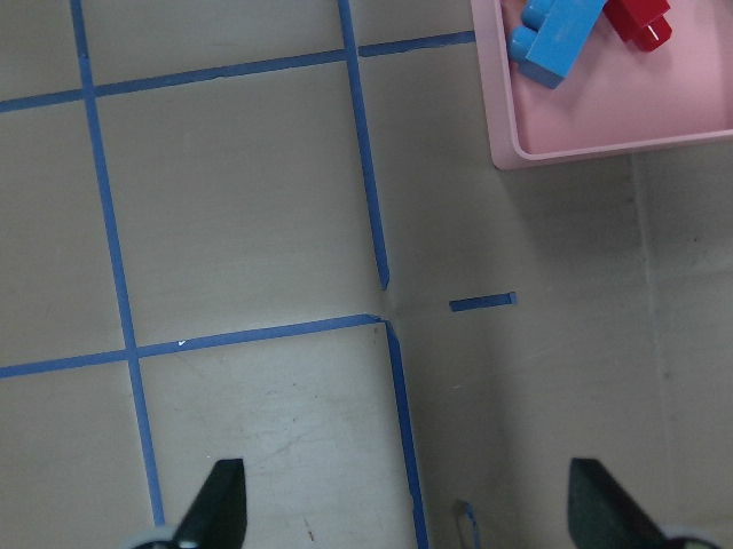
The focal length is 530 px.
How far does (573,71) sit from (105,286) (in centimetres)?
46.6

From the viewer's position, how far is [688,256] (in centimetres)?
48.2

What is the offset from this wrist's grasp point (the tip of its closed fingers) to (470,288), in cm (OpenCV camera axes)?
(7.9, -4.6, 32.4)

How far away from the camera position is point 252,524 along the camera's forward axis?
494 millimetres

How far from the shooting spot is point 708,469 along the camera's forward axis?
48.9 cm

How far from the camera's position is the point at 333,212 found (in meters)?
0.483

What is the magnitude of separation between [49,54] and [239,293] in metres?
0.277

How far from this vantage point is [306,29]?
1.567 ft

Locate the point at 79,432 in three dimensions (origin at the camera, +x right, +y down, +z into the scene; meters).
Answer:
(-0.269, 0.145, 0.492)

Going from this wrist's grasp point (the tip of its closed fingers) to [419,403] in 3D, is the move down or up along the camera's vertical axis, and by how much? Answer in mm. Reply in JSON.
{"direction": "down", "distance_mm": 59}

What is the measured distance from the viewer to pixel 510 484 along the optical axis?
491 millimetres

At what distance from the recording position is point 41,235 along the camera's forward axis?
0.486 meters

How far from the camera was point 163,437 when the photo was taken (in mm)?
492

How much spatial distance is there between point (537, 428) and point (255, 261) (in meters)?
0.301

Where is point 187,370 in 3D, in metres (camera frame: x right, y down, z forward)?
(-0.168, 0.086, 0.489)

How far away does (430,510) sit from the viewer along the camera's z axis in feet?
1.615

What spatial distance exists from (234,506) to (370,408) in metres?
0.363

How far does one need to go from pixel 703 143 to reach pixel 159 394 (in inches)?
21.46

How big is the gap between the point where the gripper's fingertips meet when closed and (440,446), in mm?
349

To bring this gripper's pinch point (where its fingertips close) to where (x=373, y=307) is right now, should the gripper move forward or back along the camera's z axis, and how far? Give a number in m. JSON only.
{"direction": "forward", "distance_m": 0.326}

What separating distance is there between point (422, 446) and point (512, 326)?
13.9 cm

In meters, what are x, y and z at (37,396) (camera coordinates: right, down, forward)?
(-0.308, 0.111, 0.491)
